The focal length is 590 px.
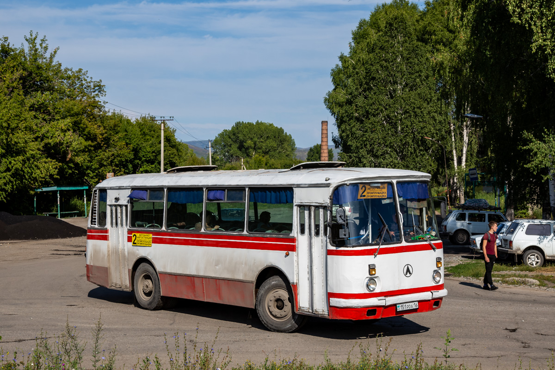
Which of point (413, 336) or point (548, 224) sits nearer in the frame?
point (413, 336)

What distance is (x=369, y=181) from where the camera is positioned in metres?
9.23

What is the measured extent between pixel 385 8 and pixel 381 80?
9.64 meters

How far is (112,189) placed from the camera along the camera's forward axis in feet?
44.7

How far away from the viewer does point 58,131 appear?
154 ft

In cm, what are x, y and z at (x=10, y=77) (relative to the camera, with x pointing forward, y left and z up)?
(4594, 2092, 844)

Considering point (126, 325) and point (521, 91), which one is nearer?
point (126, 325)

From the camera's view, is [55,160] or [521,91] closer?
[521,91]

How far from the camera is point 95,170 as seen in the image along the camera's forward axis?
59.6m

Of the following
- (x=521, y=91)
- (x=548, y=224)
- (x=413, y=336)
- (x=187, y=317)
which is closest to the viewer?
(x=413, y=336)

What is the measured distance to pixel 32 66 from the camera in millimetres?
49406

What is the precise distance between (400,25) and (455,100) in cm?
2199

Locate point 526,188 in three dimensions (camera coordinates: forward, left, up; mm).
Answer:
(26156, -11104, -155)

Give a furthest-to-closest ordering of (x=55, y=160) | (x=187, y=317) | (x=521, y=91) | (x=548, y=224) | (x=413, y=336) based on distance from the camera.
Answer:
1. (x=55, y=160)
2. (x=521, y=91)
3. (x=548, y=224)
4. (x=187, y=317)
5. (x=413, y=336)

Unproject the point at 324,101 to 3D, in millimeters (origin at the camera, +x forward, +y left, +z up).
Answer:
(58219, -4667, 8346)

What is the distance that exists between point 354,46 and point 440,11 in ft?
28.5

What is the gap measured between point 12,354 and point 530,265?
1663 cm

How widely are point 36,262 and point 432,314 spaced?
16.6 metres

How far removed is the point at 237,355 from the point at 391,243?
2892mm

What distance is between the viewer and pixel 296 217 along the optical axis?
9727 millimetres

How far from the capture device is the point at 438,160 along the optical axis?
5934cm

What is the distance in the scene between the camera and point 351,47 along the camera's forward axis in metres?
59.5

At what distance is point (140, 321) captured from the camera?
36.4 feet
